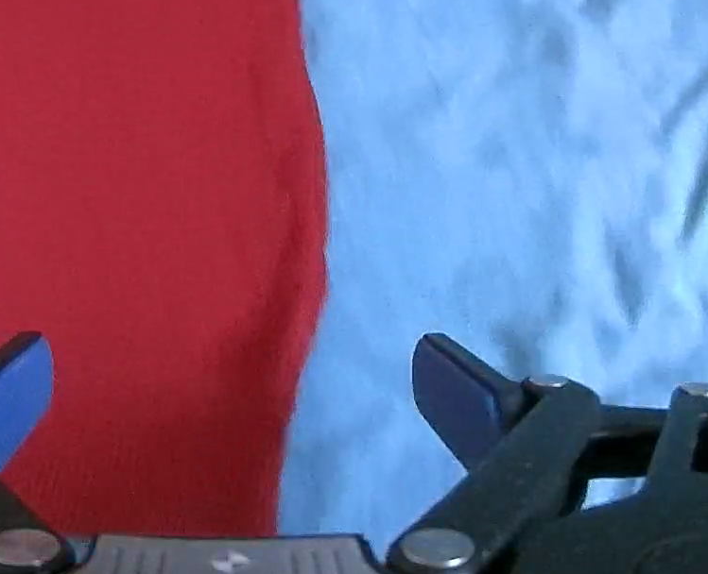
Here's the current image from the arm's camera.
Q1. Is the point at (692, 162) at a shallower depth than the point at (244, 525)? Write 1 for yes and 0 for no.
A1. 0

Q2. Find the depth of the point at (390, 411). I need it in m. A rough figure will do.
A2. 0.23m.

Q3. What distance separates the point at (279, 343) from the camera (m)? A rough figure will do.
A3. 0.23m.

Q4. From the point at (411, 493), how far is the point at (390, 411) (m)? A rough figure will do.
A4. 0.03m.

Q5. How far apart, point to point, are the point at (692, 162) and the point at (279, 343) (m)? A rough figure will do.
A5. 0.18m.

